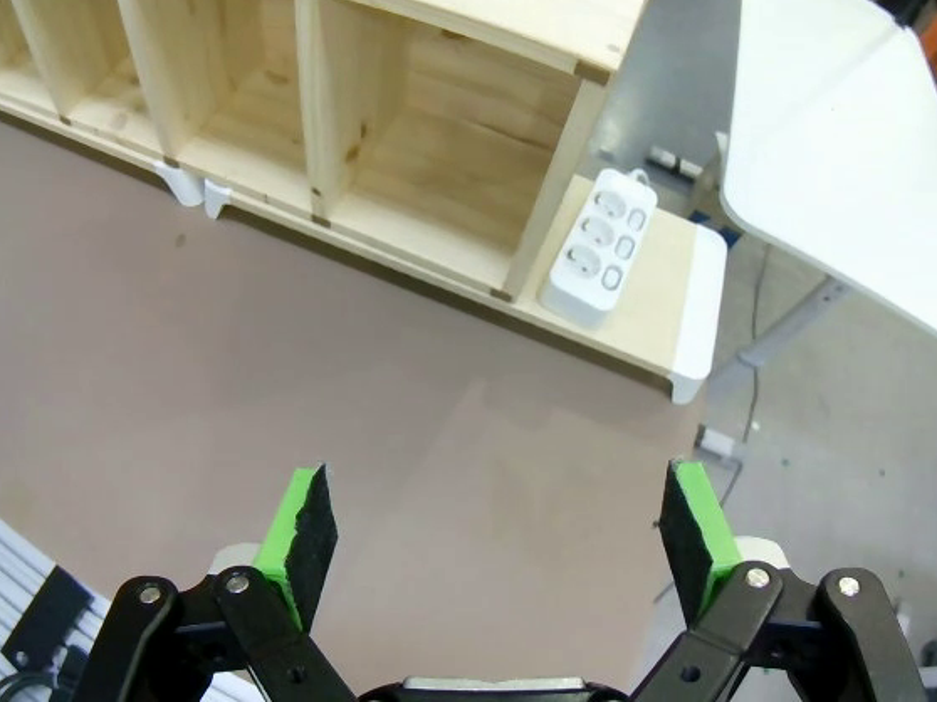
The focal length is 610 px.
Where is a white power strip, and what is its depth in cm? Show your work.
Pixel: (588, 274)
Endpoints: (572, 228), (634, 259)
Size in pixels = sqrt((634 - 572)^2 + (259 - 228)^2) = 69 px
True size ≈ 6.9 cm
Depth = focal length * true size / size in pixels = 610 * 6.9 / 69 = 61.0 cm
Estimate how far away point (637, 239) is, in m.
0.599
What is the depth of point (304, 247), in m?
0.626
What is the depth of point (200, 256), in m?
0.600
